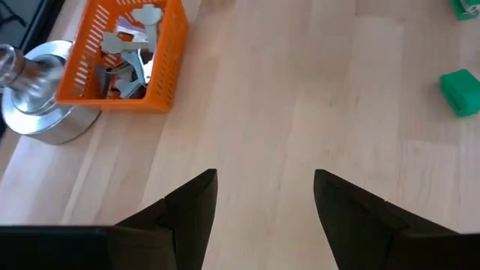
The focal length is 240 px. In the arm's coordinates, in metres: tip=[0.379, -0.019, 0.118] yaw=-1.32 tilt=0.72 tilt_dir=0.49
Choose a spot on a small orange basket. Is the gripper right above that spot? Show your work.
Small orange basket: pixel (79, 87)
Spot straight below the gripper: (281, 203)
Offset right in the image ~ -0.214 m
Offset up in the image ~ 0.124 m
Image right, in the arm's axes = (cos(yaw), sin(yaw)) = (cos(-1.32), sin(-1.32)) = (0.248, -0.969)
Image up, in the arm's axes = (-sin(yaw), cos(yaw)) = (0.969, 0.248)
Move = offset right * image right + offset up * image up = -0.214 * (0.248, -0.969) + 0.124 * (0.969, 0.248) = (0.067, 0.238) m
Goal = tip + move = (0.379, -0.019) + (0.067, 0.238) = (0.446, 0.219) m
Distance to move = sqrt(0.067**2 + 0.238**2) = 0.247 m
Lined up (within 0.02 m)? 0.247 >= 0.02, so no
